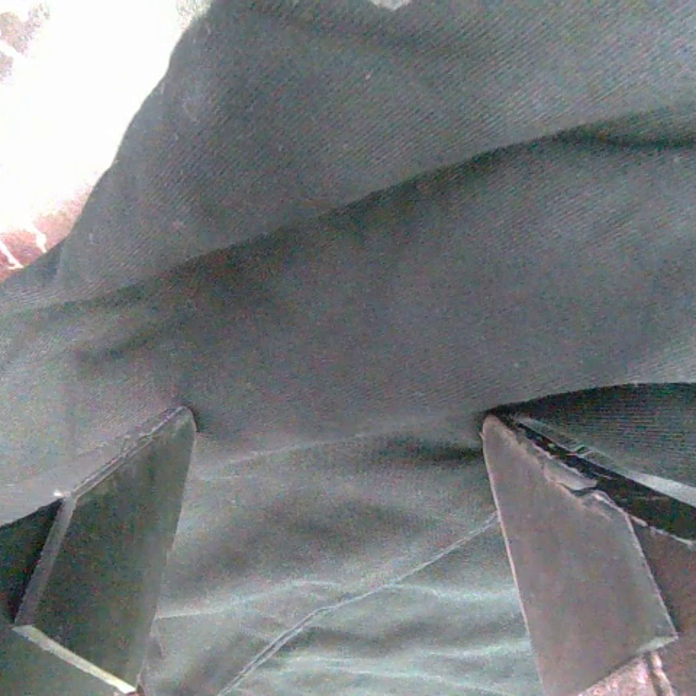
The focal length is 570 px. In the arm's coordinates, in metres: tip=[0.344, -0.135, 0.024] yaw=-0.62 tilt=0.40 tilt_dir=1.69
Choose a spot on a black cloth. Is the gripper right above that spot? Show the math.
Black cloth: pixel (374, 224)
Spot straight below the gripper: (343, 416)
Gap right in the picture ≈ 0.003 m
Gap up in the picture ≈ 0.049 m
Picture right, in the arm's axes = (cos(yaw), sin(yaw)) = (cos(-0.62), sin(-0.62)) = (0.814, -0.581)
Picture up, in the arm's axes = (-sin(yaw), cos(yaw)) = (0.581, 0.814)
Move = gap right × picture right + gap up × picture up = 0.003 × (0.814, -0.581) + 0.049 × (0.581, 0.814) = (0.031, 0.038) m
Goal = tip + move = (0.344, -0.135) + (0.031, 0.038) = (0.375, -0.097) m
Distance to move = √(0.031² + 0.038²) = 0.049 m
Lined up (within 0.02 m)? 0.049 ≥ 0.02, so no
